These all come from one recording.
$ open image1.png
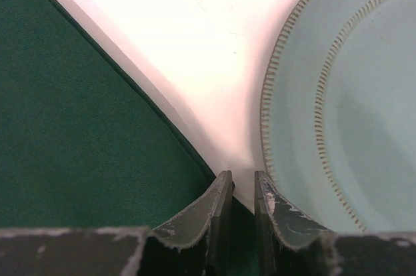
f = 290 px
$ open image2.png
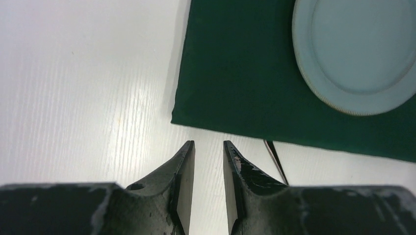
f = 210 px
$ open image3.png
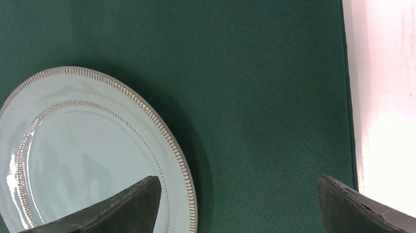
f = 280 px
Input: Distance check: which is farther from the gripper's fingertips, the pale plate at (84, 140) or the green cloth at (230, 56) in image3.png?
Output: The pale plate.
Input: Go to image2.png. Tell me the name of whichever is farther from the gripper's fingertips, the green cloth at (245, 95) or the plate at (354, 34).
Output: The plate.
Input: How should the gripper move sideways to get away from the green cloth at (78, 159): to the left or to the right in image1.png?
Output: Right.
